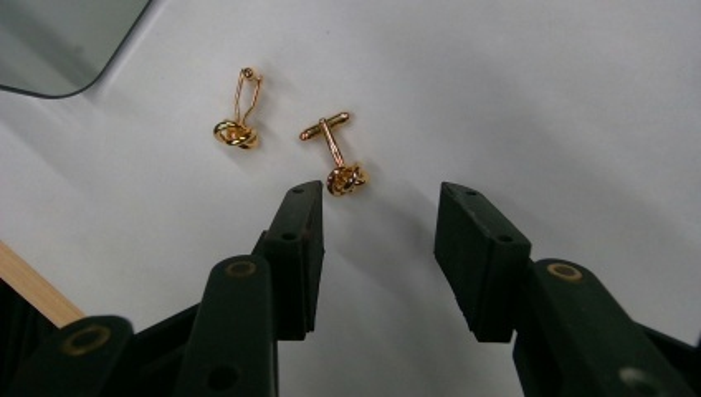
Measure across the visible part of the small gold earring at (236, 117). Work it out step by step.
True span ≈ 2.2 cm
Edges: (235, 144), (240, 71)
Span in the image = √((240 − 235)² + (144 − 71)²) = 73 px
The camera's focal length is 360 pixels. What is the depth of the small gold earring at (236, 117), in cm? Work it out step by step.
Distance from the camera = focal length × true span / span in the image = 360 × 2.2 / 73 = 10.8 cm
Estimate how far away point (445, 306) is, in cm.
11.9
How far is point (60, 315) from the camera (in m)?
0.13
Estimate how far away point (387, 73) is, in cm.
11.6
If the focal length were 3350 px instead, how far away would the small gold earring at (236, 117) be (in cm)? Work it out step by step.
Distance from the camera = focal length × true span / span in the image = 3350 × 2.2 / 73 = 101.0 cm
